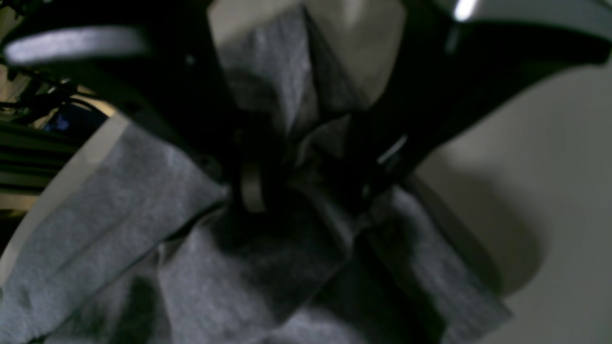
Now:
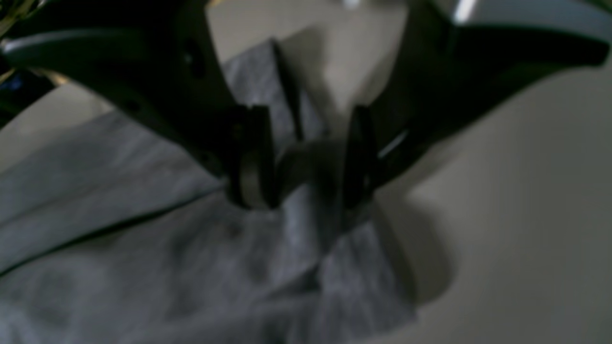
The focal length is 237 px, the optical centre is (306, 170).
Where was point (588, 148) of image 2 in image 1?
out of view
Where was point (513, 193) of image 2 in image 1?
out of view
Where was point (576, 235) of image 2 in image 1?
out of view
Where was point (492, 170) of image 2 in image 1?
out of view
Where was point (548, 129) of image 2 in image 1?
out of view
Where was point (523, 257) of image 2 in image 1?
out of view
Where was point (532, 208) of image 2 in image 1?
out of view
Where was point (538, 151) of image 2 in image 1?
out of view
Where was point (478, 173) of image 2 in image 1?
out of view
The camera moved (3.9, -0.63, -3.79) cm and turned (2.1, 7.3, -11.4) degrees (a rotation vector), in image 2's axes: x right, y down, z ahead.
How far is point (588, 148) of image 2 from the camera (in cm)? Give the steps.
Same point in image 1: out of view, so can't triangulate
Estimated depth ≈ 12.6 cm
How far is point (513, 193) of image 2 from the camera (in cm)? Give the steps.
Same point in image 1: out of view, so can't triangulate
Estimated depth ≈ 12.6 cm
